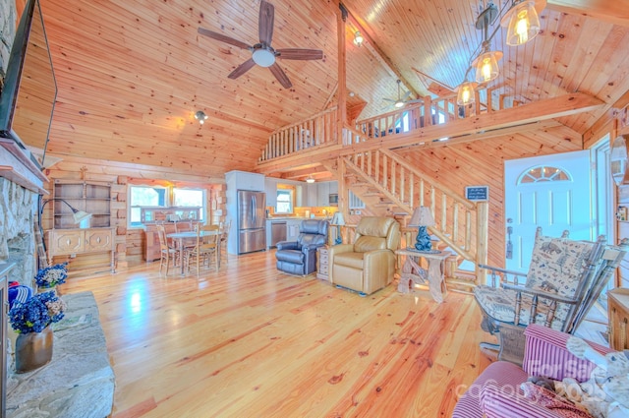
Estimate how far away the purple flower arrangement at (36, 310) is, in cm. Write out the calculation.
Opposite edges: (10, 326), (63, 301)
Physical span ≈ 30.4 cm
Apparent span = √((63 - 10)² + (326 - 301)²) = 59 px
Focal length ≈ 240 px
Depth = focal length × physical span / apparent span = 240 × 30.4 / 59 = 123.7 cm
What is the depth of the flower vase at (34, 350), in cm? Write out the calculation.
Opposite edges: (50, 327), (17, 373)
Physical span ≈ 30.1 cm
Apparent span = √((50 - 17)² + (373 - 327)²) = 57 px
Depth = focal length × physical span / apparent span = 240 × 30.1 / 57 = 126.7 cm
